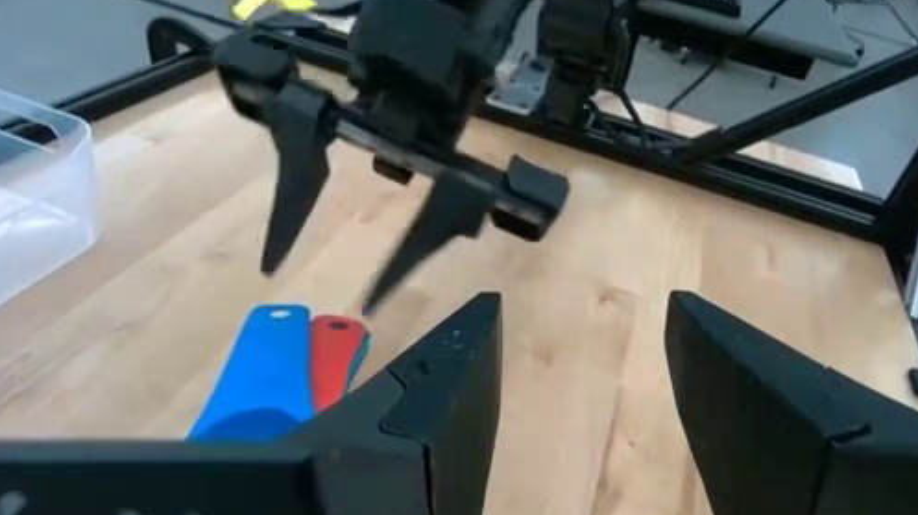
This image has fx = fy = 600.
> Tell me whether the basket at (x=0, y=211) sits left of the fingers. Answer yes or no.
yes
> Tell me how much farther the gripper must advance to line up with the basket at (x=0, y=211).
approximately 9.1 inches
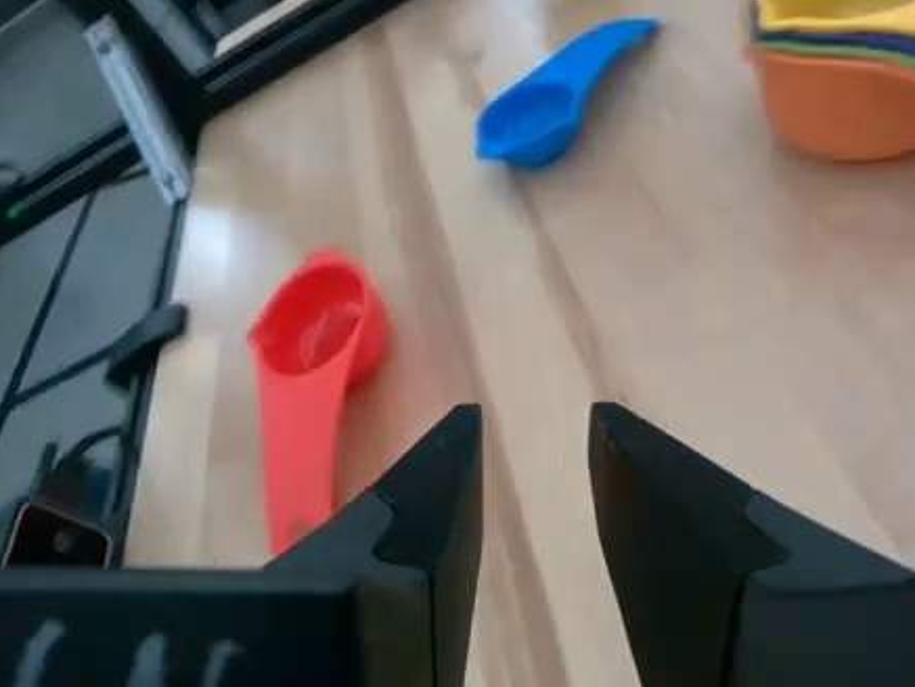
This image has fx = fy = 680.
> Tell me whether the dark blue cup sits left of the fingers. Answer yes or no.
no
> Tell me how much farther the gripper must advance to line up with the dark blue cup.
approximately 10.2 inches
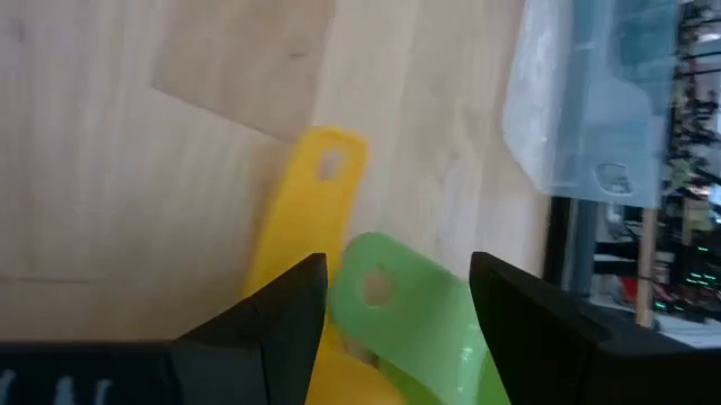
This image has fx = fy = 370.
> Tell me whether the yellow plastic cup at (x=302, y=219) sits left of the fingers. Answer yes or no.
yes
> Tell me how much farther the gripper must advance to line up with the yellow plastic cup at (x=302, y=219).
approximately 0.5 inches
